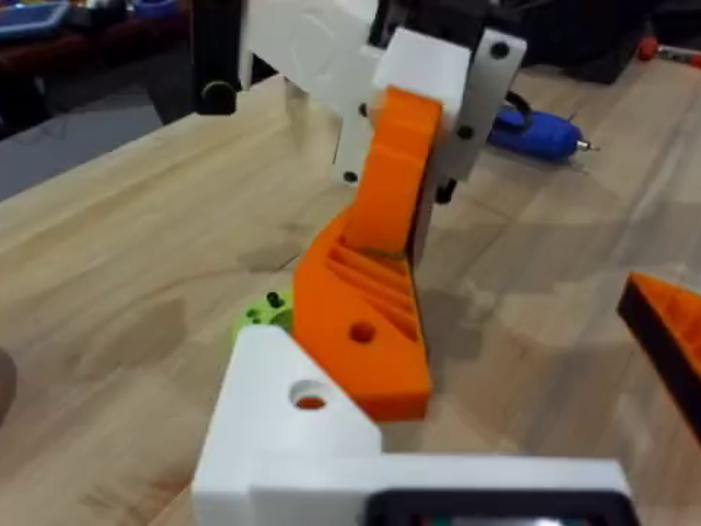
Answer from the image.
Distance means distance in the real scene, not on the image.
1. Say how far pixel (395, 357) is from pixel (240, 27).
24.6 centimeters
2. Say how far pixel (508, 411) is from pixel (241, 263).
25.7 centimeters
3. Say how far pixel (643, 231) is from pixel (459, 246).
17.0 centimeters
